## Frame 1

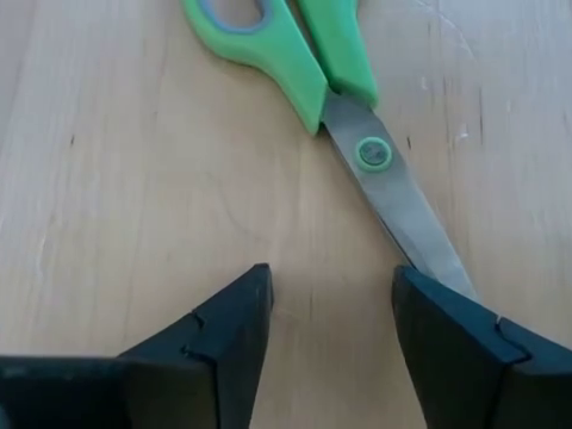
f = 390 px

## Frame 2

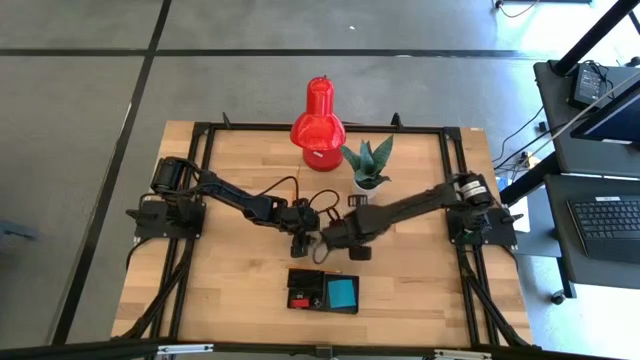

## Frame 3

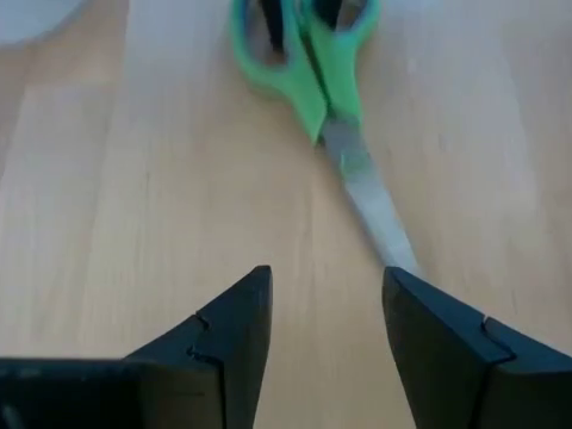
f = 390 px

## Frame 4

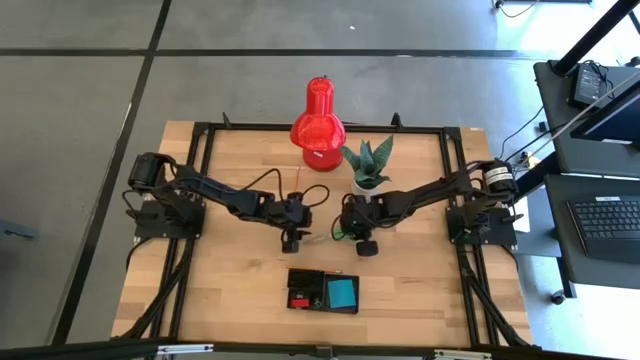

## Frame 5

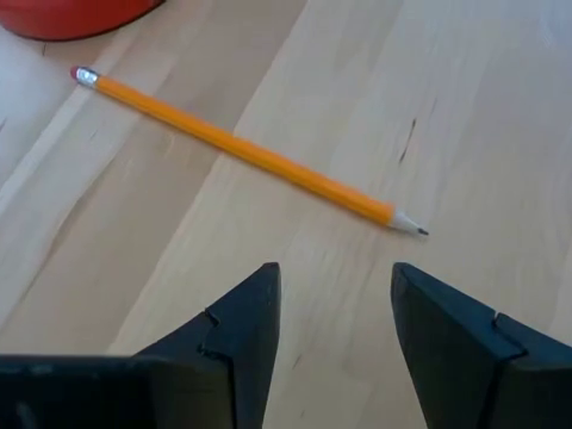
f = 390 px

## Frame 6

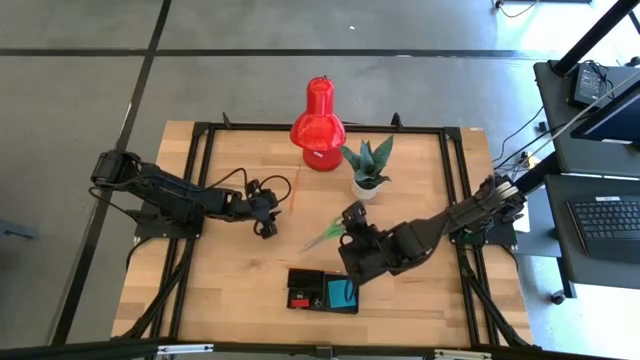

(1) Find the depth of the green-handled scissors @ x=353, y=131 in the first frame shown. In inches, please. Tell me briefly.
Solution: Roughly 4.6 inches.
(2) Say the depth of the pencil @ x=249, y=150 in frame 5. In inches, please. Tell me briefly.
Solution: Around 6.6 inches.
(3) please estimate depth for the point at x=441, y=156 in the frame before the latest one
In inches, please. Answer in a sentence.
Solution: It's about 6.3 inches away.
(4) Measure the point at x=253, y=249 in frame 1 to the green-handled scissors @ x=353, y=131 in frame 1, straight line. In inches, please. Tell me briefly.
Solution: Looks like 1.8 inches.
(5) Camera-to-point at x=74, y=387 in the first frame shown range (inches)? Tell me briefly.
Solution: Close to 1.4 inches.
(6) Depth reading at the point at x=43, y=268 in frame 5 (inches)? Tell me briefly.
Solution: Looks like 6.4 inches.
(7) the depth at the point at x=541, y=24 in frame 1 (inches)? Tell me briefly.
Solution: Maybe 4.6 inches.
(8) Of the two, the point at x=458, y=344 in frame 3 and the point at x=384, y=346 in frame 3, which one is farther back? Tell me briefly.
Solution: Probably the point at x=384, y=346 in frame 3.
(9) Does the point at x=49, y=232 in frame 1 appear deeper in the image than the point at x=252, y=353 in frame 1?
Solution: Yes
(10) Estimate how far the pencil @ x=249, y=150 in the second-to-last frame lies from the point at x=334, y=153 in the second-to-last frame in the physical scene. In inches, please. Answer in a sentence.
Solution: My estimate is 1.4 inches.
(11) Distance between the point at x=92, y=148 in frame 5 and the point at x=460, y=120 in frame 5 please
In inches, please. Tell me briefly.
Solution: About 6.7 inches.
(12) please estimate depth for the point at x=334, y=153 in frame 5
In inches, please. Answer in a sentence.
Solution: The depth is 6.6 inches.
